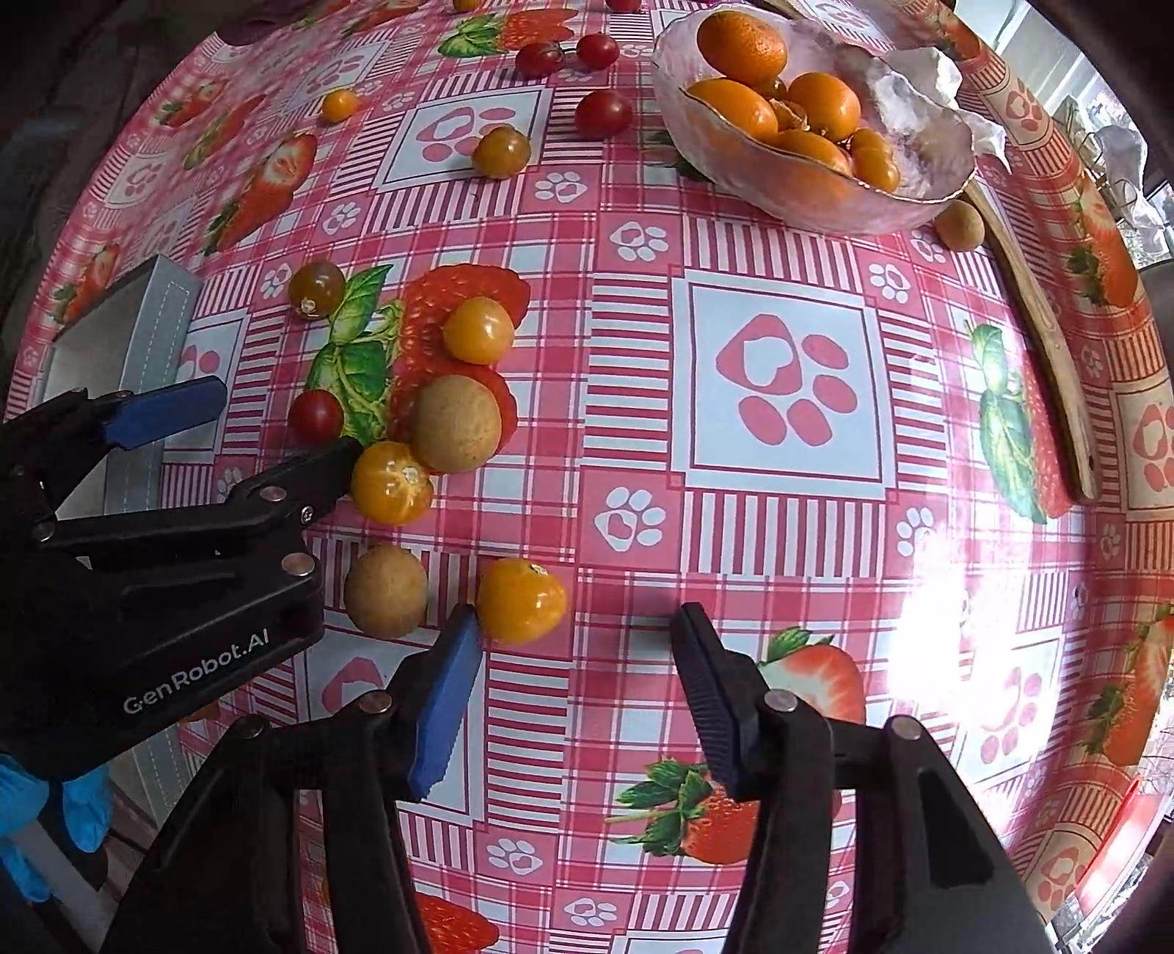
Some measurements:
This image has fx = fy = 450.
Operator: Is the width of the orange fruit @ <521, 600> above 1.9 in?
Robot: no
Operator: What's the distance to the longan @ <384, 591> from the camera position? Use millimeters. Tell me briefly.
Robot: The camera is separated from the longan @ <384, 591> by 112 mm.
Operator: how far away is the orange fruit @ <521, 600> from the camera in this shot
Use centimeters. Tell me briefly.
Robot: The distance between the lens and the orange fruit @ <521, 600> is 11.3 cm.
